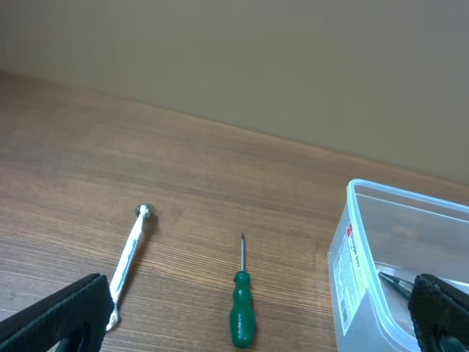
Input: How far left or right should I steer the arm to line up with the thin metal shaft at column 241, row 248?
Output: left: 2.4 cm
Input: How far left or right should I steer the arm to line up with the silver wrench at column 144, row 210?
Output: left: 12.6 cm
Input: How far left or right should I steer the arm to line up with the screwdriver at column 241, row 313?
Output: left: 1.8 cm
Input: How far is the silver wrench at column 144, row 210 from where the picture was taken?
Output: approximately 33.4 cm
Input: if the hand moves 6 cm straight ahead, does it still fall short of the screwdriver at column 241, row 313
Answer yes or no.
Output: yes
